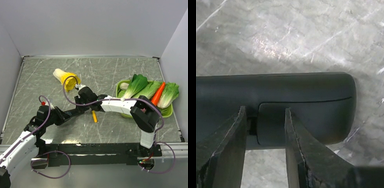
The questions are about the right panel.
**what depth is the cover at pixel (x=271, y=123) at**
About 15.4 centimetres.

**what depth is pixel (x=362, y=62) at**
About 18.0 centimetres.

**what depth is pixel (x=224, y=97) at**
About 15.0 centimetres.

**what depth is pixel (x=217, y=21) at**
About 20.6 centimetres.

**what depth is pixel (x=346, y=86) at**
About 16.6 centimetres.

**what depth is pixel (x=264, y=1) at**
About 19.1 centimetres.

